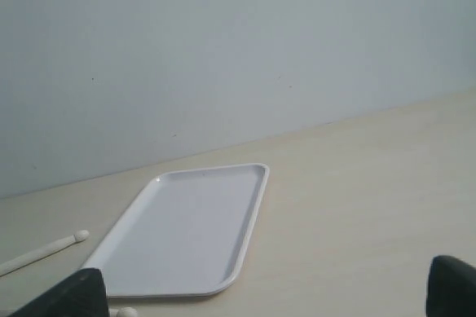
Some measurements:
Horizontal alignment with the tray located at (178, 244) requires moving which way, left or right? Answer in a sentence.
Answer:
The side of the gripper that the tray is on is the left.
How far in the gripper's pointing direction does the tray lie beyond the fingertips? Measure in m. Answer in a sentence.
Answer:
Measured along the approach axis, the fingertips are short of the tray by 0.330 m.
